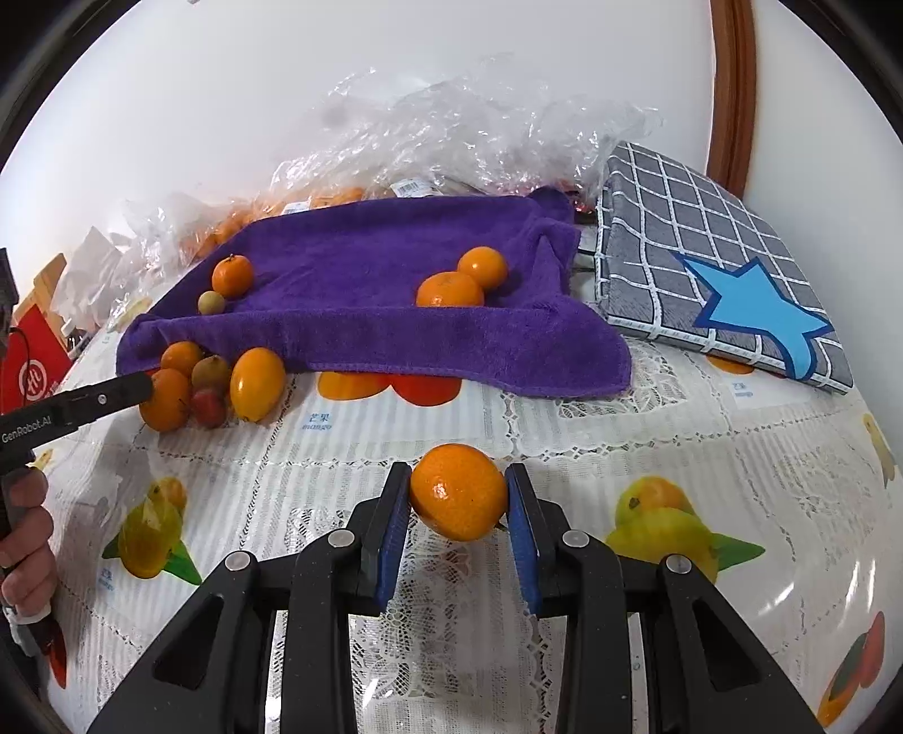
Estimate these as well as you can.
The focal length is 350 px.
If a depth cutoff kept only the closer of the orange seen at 459,493 and the blue star, would the orange seen at 459,493 be kept?
Answer:
yes
Would `dist(the blue star) > dist(the orange seen at 459,493)` evaluate to true, with dist measured from the camera?
Answer:
yes
If a detector's box for the blue star landed squarely on the orange seen at 459,493, is the box displaced to the left or right of where it belongs?
Answer:
left
If this photo were printed on thin paper and held up to a light, would the orange seen at 459,493 look to the right or left of the blue star when seen from the back?
Answer:
right
